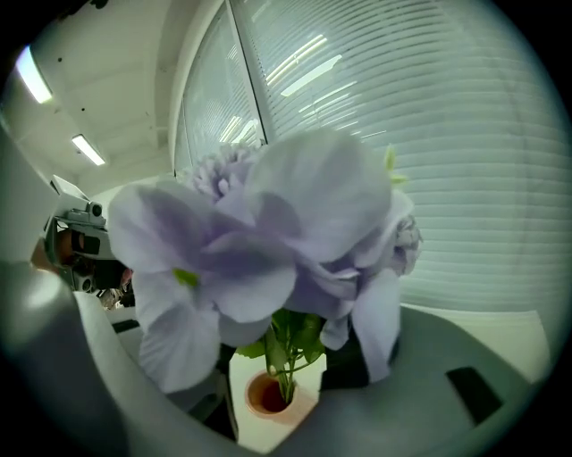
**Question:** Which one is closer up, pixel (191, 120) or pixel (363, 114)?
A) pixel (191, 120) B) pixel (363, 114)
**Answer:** B

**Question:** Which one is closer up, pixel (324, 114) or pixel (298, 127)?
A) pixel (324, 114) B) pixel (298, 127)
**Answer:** A

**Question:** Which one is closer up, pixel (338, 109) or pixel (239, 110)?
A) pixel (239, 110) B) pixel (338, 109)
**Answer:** B

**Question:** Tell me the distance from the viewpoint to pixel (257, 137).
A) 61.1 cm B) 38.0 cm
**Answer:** B

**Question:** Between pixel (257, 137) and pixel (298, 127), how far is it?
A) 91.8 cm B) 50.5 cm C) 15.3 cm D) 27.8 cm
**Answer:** C

